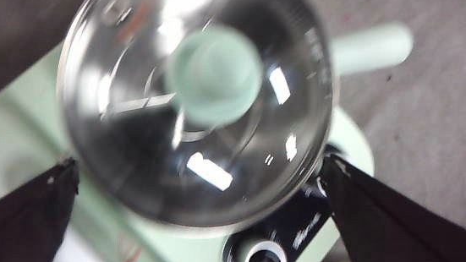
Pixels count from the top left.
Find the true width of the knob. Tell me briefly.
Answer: I'd say 4.6 cm.
